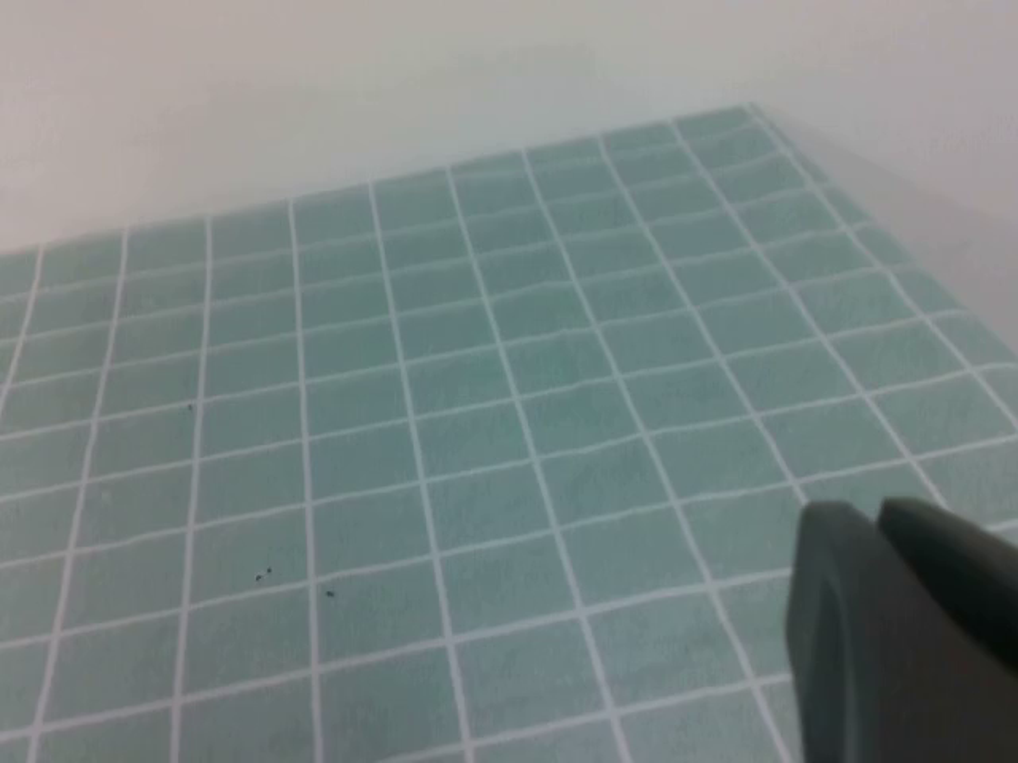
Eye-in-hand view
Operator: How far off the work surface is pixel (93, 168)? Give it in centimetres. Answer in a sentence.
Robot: It's 4.2 centimetres up.
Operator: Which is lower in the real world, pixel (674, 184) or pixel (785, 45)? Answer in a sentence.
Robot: It's pixel (674, 184).
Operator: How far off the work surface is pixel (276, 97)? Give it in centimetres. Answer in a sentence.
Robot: Its height is 6.4 centimetres.
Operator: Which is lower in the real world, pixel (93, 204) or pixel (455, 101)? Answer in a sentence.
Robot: Pixel (93, 204) is lower.
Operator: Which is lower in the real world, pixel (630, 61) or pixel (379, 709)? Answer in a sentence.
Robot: It's pixel (379, 709).
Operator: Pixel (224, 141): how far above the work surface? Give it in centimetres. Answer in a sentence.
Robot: Its height is 4.4 centimetres.
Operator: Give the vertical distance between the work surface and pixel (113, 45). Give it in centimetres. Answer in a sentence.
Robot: It's 11.0 centimetres up.
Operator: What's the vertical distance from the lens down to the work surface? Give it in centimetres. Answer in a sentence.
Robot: The camera is at 29.2 centimetres.
